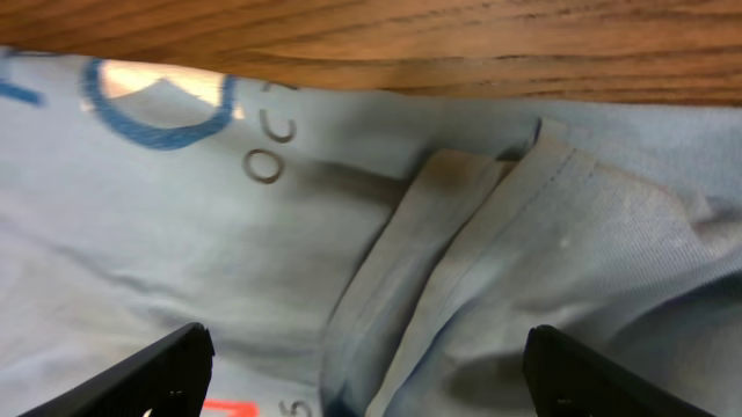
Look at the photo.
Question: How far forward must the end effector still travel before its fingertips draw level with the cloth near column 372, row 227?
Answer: about 51 millimeters

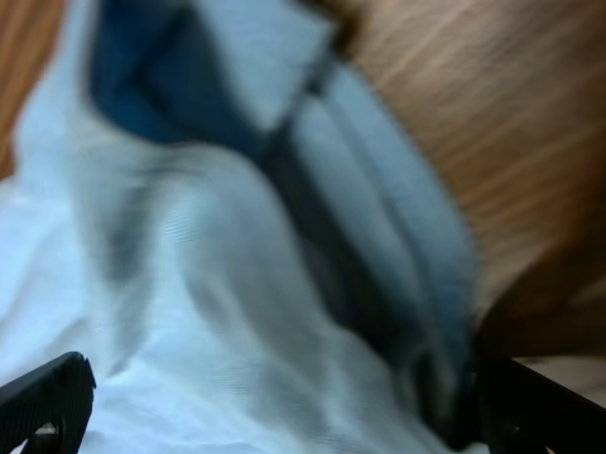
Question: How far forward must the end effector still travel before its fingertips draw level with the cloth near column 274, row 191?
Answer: about 25 millimeters

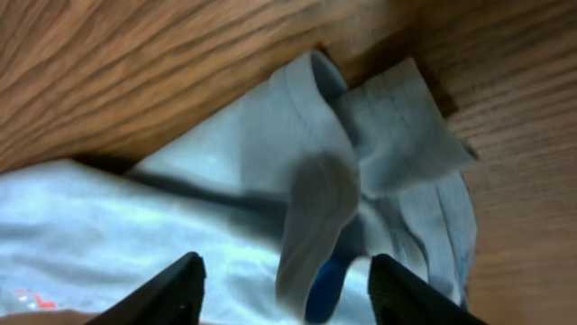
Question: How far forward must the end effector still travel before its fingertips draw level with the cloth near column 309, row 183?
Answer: about 26 millimeters

